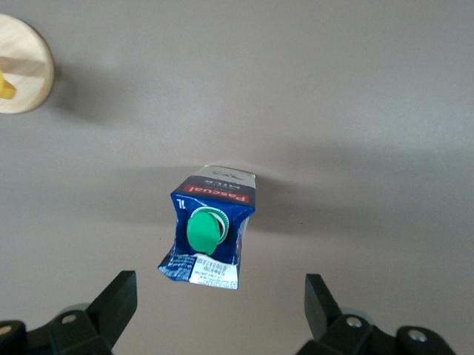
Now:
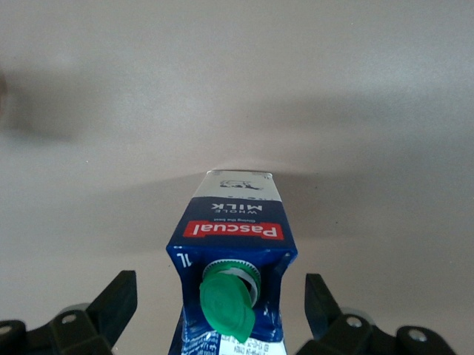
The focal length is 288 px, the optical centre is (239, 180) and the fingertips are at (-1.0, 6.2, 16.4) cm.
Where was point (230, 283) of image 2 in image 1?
[208, 218]
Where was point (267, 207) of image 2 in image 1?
[243, 188]
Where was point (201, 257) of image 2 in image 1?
[192, 204]
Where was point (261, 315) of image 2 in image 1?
[224, 248]
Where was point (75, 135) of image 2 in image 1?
[106, 120]
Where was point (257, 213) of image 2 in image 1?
[235, 189]
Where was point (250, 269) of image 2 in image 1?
[223, 216]
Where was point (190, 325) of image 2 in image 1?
[177, 245]
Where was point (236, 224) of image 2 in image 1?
[219, 191]
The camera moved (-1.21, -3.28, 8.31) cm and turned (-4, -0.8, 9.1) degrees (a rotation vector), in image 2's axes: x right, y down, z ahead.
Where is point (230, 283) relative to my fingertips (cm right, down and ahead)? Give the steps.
Same point in image 1: (208, 218)
Lens distortion: small
Corrected for the turn = (208, 218) rotated by (4, 0.8, -9.1) degrees = (217, 202)
Shift in y = 202 − 283 = -81 px
Pixels from centre = 202 − 180 = 22 px
Depth = (focal length × move down − pixels from centre × move ahead) ÷ shift = (288 × (-3.28) − 22 × 8.31) ÷ (-81) = (-944.64 − 182.82) ÷ (-81) = -1127.46 ÷ (-81) = 13.9 cm
Right of the camera = (x − centre x) × depth ÷ focal length = (230 − 239) × 13.9 ÷ 288 = -0.4 cm
Down from the camera = (y − centre y) × depth ÷ focal length = (283 − 180) × 13.9 ÷ 288 = 5.0 cm
Offset = (right, down, depth) − fingertips = (-0.4, 5.0, 13.9) − (-1.0, 6.2, 16.4) = (0.6, -1.2, -2.5) cm
Between the fingers? maybe
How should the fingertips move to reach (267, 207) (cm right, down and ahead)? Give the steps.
Same point in image 1: (243, 188)
Lens distortion: small
Corrected for the turn = (243, 188) rotated by (4, 0.8, -9.1) degrees = (247, 167)
Shift in y = 167 − 207 = -40 px
Pixels from centre = 167 − 180 = -13 px
Depth = (focal length × move down − pixels from centre × move ahead) ÷ shift = (288 × (-3.28) − (-13) × 8.31) ÷ (-40) = (-944.64 − (-108.03)) ÷ (-40) = -836.61 ÷ (-40) = 20.9 cm
Right of the camera = (x − centre x) × depth ÷ focal length = (267 − 239) × 20.9 ÷ 288 = 2.0 cm
Down from the camera = (y − centre y) × depth ÷ focal length = (207 − 180) × 20.9 ÷ 288 = 2.0 cm
Offset = (right, down, depth) − fingertips = (2.0, 2.0, 20.9) − (-1.0, 6.2, 16.4) = (3.0, -4.2, 4.5) cm
Between the fingers? no
